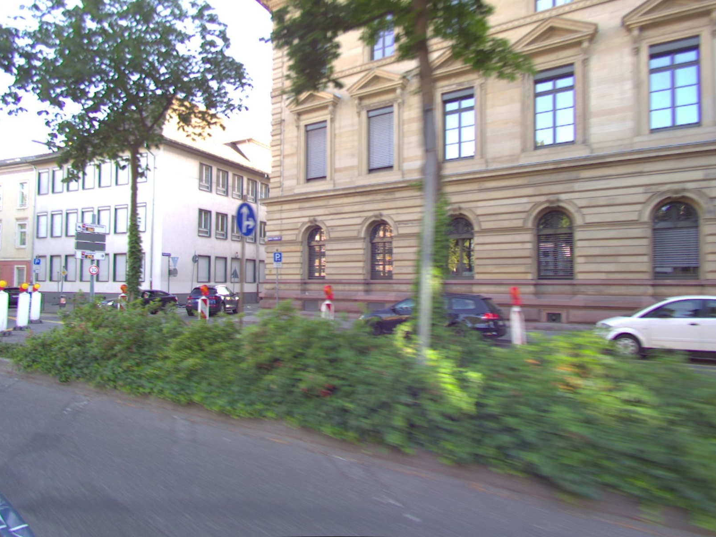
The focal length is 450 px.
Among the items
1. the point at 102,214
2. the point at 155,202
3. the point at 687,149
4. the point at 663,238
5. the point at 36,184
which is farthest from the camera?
the point at 36,184

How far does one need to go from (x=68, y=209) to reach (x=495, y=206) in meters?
32.7

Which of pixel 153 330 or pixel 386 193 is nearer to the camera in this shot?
pixel 153 330

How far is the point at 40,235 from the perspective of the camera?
3539cm

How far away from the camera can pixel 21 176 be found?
3630 cm

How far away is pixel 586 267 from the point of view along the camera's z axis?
15307mm

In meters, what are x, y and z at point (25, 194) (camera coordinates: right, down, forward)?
(-28.12, -6.07, 36.35)

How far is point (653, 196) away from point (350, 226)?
36.3 ft

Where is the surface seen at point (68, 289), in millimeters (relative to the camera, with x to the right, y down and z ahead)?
(-22513, 1564, 33581)

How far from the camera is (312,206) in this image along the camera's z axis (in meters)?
21.0

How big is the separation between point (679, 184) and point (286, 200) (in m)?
15.2

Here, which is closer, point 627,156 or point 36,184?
point 627,156

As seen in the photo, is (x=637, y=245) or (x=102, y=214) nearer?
(x=637, y=245)

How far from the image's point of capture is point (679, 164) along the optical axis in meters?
14.2

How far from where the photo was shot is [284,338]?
14.2 meters

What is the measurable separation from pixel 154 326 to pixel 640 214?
14.6m

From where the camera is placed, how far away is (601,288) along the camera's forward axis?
593 inches

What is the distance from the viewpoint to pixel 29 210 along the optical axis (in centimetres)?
3583

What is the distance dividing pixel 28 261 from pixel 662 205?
42.4 metres

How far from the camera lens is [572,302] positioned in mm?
15248

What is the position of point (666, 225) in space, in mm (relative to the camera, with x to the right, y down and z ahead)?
(9749, -1318, 14633)

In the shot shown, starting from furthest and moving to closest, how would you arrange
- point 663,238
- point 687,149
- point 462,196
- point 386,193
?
point 386,193 > point 462,196 > point 663,238 > point 687,149

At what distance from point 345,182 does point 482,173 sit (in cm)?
626
